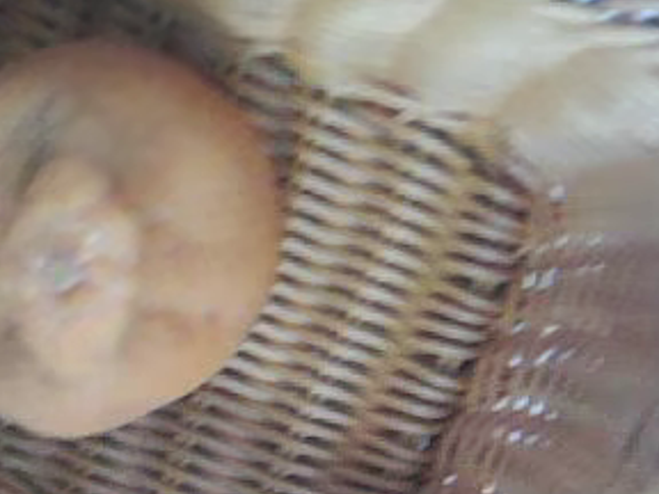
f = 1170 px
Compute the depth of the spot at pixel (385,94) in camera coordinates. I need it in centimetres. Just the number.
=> 27.9
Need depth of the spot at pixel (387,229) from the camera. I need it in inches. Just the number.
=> 11.3
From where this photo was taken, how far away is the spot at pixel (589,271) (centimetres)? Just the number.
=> 26.7
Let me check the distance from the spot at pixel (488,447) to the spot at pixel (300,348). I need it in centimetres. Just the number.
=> 5.0
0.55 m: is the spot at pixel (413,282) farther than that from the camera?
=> no
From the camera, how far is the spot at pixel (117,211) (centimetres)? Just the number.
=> 23.0
